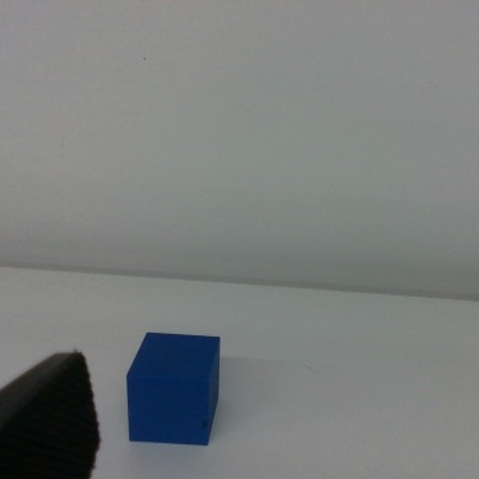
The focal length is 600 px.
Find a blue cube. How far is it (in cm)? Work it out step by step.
Location: (174, 387)
Edges: (169, 442), (175, 334)
Size in the image = √((175 - 169)² + (442 - 334)²) = 108 px
Physical size ≈ 6.9 cm
Depth = focal length × physical size / size in the image = 600 × 6.9 / 108 = 38.3 cm
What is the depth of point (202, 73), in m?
0.580
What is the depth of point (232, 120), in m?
0.598
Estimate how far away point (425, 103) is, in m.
0.592
